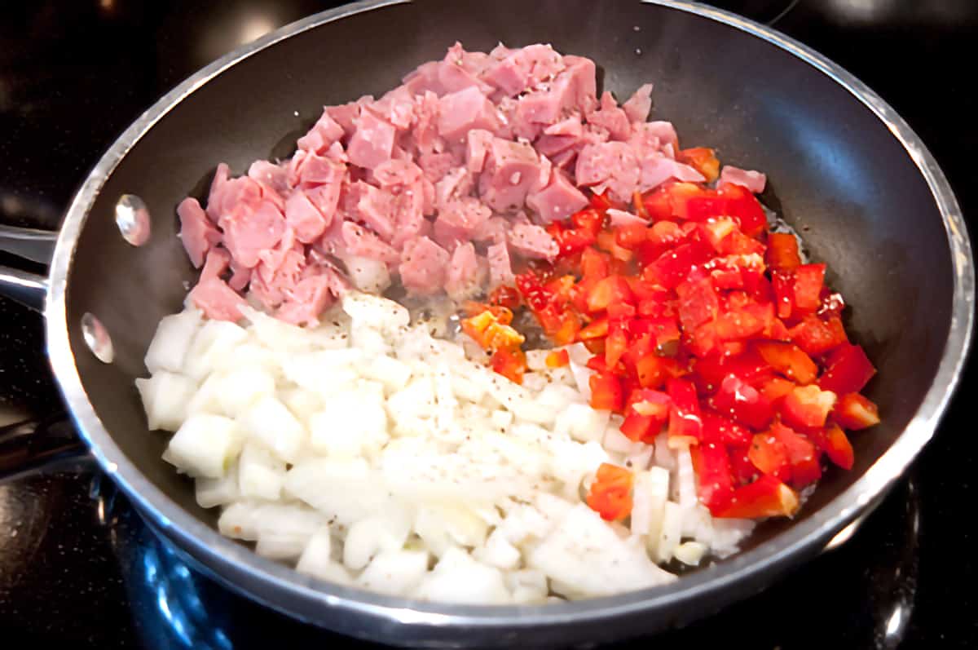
Which item takes up more length in the real world, the diced red bell pepper seen at (761,500) or the diced ham seen at (431,185)?
diced ham
Let me check the distance from the diced red bell pepper seen at (761,500) to the diced ham seen at (431,185). (Unit: cm) Round it.
15
Does the diced red bell pepper seen at (761,500) or the diced ham seen at (431,185) sit farther from the camera?
diced ham
